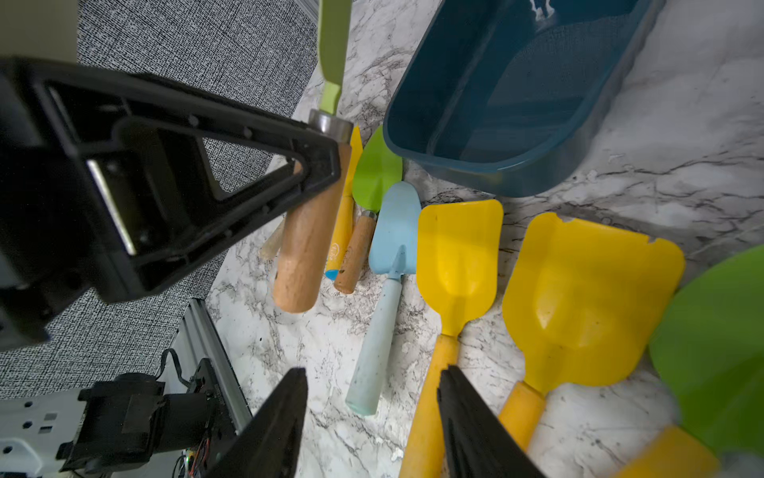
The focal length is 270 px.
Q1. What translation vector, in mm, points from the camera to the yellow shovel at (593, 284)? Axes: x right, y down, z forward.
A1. (128, 28, 155)

